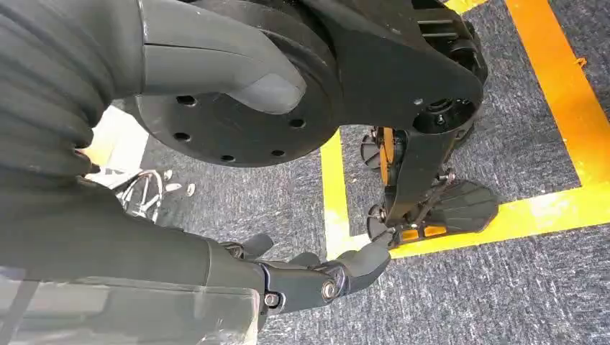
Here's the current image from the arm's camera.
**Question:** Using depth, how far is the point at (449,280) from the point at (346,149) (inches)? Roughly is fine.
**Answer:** About 16 in.

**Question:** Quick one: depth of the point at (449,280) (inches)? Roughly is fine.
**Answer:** About 23 in.

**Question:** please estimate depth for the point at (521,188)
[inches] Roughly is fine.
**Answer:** About 23 in.

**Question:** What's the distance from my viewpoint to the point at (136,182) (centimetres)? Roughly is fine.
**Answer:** About 137 cm.

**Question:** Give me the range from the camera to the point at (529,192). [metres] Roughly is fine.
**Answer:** About 0.57 m.

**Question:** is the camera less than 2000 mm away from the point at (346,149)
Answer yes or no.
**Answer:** Yes.

